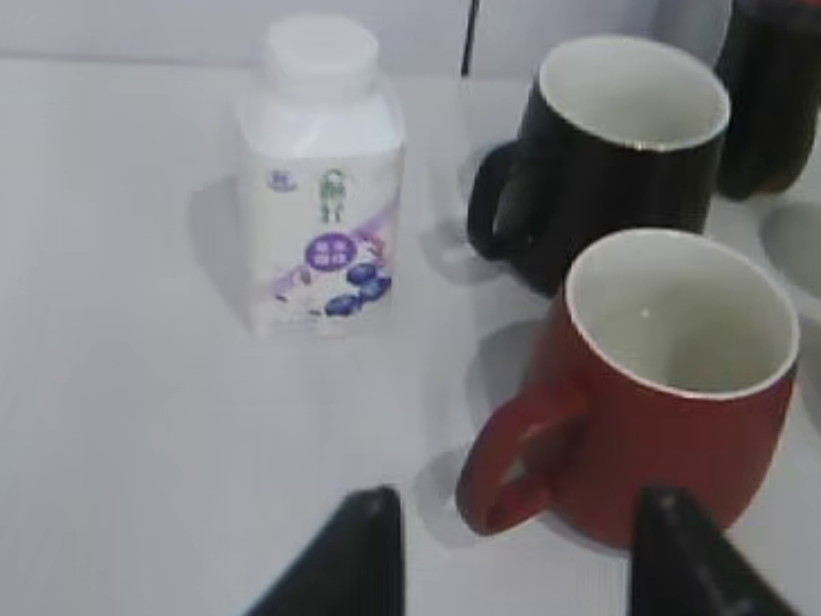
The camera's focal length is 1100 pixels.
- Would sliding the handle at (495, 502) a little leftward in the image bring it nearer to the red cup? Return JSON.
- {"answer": "no"}
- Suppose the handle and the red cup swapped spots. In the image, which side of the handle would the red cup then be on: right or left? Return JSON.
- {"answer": "left"}
